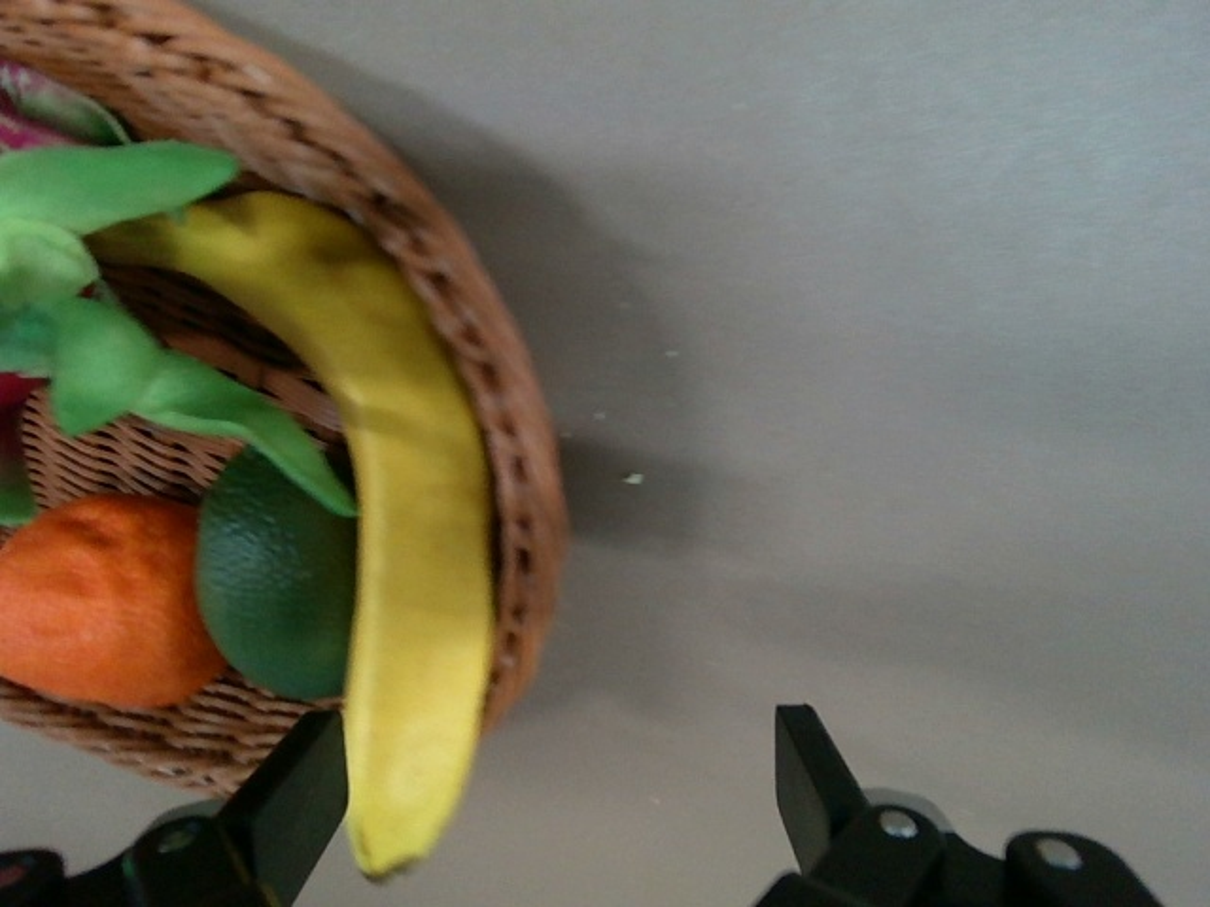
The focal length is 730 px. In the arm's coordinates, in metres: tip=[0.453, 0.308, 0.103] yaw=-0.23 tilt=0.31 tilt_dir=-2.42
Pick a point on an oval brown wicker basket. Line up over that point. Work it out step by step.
Oval brown wicker basket: at (178, 76)
Spot straight below the gripper: (630, 517)
Gap right in the picture ≈ -0.095 m
Gap up in the picture ≈ 0.137 m
Picture right, in the arm's axes = (cos(yaw), sin(yaw)) = (cos(-0.23), sin(-0.23)) = (0.974, -0.228)
Picture up, in the arm's axes = (-sin(yaw), cos(yaw)) = (0.228, 0.974)
Move = gap right × picture right + gap up × picture up = -0.095 × (0.974, -0.228) + 0.137 × (0.228, 0.974) = (-0.061, 0.155) m
Target = tip + move = (0.453, 0.308) + (-0.061, 0.155) = (0.392, 0.463) m
Distance to move = √((-0.061)² + 0.155²) = 0.167 m
Lined up to begin with (within 0.02 m)? 0.167 ≥ 0.02, so no
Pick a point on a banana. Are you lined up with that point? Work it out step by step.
Banana: at (288, 259)
Spot straight below the gripper: (630, 517)
Gap right in the picture ≈ -0.081 m
Gap up in the picture ≈ 0.095 m
Picture right, in the arm's axes = (cos(yaw), sin(yaw)) = (cos(-0.23), sin(-0.23)) = (0.974, -0.228)
Picture up, in the arm's axes = (-sin(yaw), cos(yaw)) = (0.228, 0.974)
Move = gap right × picture right + gap up × picture up = -0.081 × (0.974, -0.228) + 0.095 × (0.228, 0.974) = (-0.057, 0.111) m
Target = tip + move = (0.453, 0.308) + (-0.057, 0.111) = (0.396, 0.419) m
Distance to move = √((-0.057)² + 0.111²) = 0.125 m
Lined up (within 0.02 m)? 0.125 ≥ 0.02, so no
